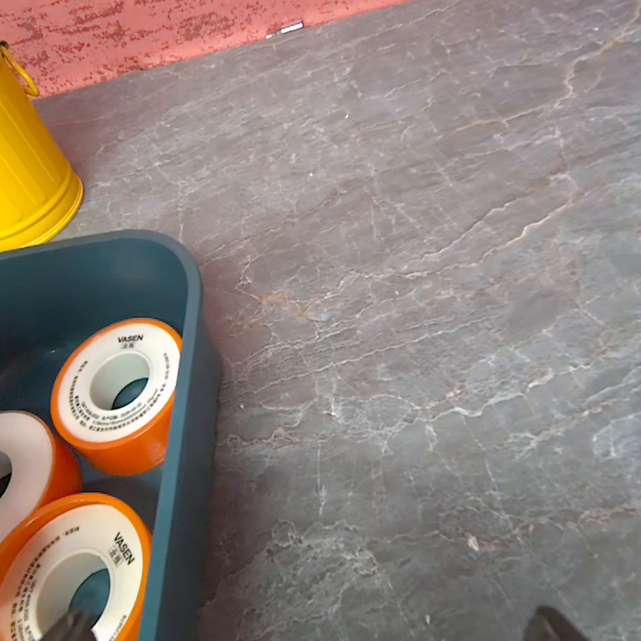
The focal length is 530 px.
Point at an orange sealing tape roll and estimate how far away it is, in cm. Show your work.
Pixel: (131, 352)
Edges: (101, 470), (125, 320)
Size in the image = √((125 - 101)² + (470 - 320)²) = 152 px
True size ≈ 7.2 cm
Depth = focal length × true size / size in the image = 530 × 7.2 / 152 = 25.1 cm
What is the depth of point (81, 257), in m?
0.27
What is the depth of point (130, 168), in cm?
41.2
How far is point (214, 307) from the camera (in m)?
0.31
